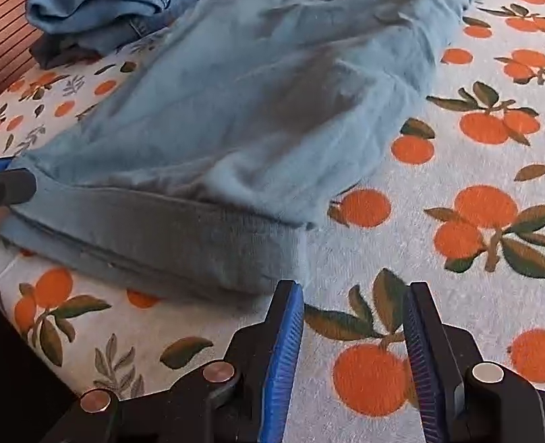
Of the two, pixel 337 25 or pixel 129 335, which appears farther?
pixel 337 25

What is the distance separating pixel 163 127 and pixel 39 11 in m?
0.19

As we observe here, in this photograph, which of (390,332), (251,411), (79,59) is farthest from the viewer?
(79,59)

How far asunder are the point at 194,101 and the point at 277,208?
0.13m

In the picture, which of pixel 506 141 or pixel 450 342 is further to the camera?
pixel 506 141

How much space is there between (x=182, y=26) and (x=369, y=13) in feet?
0.47

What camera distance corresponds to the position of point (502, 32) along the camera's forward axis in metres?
0.25

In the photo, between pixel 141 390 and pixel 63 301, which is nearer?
pixel 141 390

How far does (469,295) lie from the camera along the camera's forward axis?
0.14m

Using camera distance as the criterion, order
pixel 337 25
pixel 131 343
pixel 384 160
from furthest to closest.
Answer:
pixel 337 25, pixel 384 160, pixel 131 343

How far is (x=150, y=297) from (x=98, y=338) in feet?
0.10

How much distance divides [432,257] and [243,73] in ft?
0.55

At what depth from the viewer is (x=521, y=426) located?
5.7 cm

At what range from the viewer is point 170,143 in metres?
0.23

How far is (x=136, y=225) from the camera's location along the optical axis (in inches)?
7.03

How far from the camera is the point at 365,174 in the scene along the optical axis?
0.599ft

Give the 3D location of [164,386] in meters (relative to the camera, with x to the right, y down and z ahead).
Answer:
(-0.043, 0.062, 0.147)

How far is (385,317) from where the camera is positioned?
0.472 ft

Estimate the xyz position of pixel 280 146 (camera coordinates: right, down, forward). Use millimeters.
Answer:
(3, -33, 182)

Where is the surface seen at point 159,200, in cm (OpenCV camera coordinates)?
(-4.8, -0.8, 17.3)

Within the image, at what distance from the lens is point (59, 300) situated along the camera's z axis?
18.3 centimetres

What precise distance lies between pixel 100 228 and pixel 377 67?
16.2cm

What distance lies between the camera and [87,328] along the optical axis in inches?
6.69
